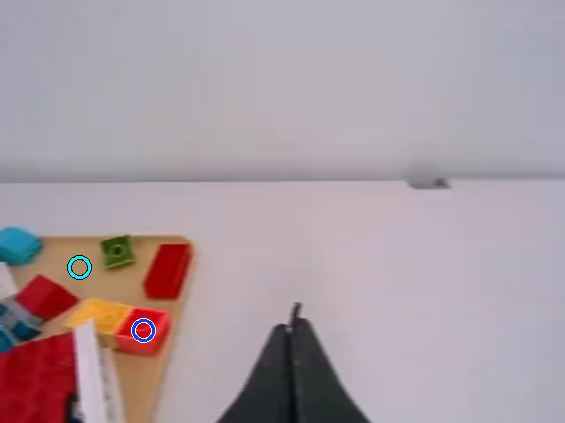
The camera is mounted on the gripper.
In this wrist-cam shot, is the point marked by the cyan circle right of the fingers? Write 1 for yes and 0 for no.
0
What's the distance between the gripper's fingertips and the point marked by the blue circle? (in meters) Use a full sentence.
The separation between the fingertips and the point marked by the blue circle measures 0.239 m.
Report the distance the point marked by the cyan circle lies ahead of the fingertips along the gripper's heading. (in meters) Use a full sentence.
Only counting the approach direction, the point marked by the cyan circle is forward of the fingertip plane by 0.249 m.
